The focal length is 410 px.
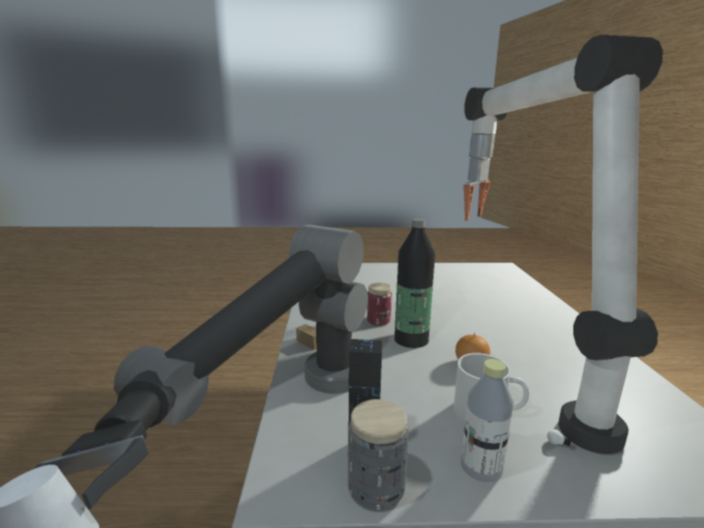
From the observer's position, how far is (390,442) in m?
0.538

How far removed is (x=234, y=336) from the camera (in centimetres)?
67.6

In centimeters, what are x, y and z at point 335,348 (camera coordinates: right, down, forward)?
(-3.3, 17.1, 82.2)

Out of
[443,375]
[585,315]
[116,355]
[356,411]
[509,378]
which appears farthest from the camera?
[116,355]

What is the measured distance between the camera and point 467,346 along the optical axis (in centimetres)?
89.4

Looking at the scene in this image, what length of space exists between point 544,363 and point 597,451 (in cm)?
28.1

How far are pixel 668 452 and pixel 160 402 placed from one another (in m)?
0.818

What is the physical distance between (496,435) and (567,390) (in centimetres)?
34.4

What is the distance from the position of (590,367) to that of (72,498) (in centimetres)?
72.0

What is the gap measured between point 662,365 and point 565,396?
1.871m

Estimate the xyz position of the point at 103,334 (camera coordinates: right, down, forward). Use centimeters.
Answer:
(-149.8, 42.7, 246.2)

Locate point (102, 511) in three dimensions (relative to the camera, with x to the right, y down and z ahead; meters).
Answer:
(-0.809, 0.803, 1.324)

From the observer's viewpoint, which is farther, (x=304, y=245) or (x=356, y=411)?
(x=304, y=245)

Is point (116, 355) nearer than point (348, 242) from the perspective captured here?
No

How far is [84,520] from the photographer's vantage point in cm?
39.4

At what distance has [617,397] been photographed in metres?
0.666

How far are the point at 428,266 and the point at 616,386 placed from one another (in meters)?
0.425

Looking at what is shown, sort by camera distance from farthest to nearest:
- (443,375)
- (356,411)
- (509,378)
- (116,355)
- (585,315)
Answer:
(116,355) > (443,375) > (509,378) > (585,315) > (356,411)

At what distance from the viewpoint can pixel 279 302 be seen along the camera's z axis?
705 mm

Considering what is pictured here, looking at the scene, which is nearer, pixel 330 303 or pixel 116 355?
pixel 330 303

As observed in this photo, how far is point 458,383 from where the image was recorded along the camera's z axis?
2.460 ft

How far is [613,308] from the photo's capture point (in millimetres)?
633

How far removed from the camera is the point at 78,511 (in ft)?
1.283
